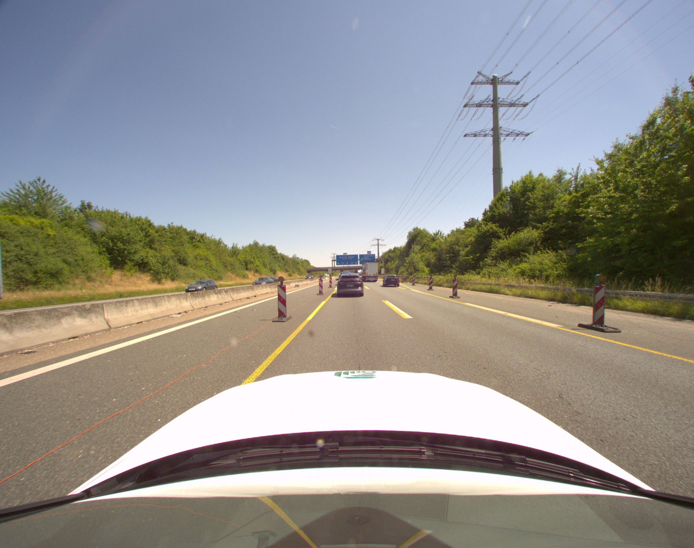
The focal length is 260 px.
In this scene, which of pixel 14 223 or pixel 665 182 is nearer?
pixel 665 182

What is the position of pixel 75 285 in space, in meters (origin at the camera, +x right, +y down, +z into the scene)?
(-28.17, 1.27, 26.42)

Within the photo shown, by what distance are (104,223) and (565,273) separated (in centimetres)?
5227

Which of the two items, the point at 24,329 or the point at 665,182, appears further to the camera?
the point at 665,182

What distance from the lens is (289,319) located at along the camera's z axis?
889 centimetres

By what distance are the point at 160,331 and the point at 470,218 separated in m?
48.9

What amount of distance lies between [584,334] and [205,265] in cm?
6122

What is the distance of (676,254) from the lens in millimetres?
14346

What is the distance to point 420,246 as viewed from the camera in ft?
227

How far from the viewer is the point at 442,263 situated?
42.5m

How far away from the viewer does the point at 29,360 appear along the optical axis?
479cm

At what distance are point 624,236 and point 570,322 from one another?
32.0 ft

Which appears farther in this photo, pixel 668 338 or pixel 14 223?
pixel 14 223

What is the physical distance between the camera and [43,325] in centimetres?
596

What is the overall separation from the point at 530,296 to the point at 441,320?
11.2 m

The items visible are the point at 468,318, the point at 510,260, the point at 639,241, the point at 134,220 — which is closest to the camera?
the point at 468,318

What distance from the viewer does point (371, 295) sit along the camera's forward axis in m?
18.3

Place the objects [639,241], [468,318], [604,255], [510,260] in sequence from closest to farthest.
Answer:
[468,318] < [639,241] < [604,255] < [510,260]

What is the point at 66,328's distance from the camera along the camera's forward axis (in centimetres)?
641

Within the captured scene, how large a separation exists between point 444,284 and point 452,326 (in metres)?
24.5

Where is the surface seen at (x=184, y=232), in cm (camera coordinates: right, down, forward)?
(-4191, -980, 6514)

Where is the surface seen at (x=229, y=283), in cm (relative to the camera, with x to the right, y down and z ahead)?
(-2529, 220, 5355)

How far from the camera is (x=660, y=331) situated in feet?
21.8
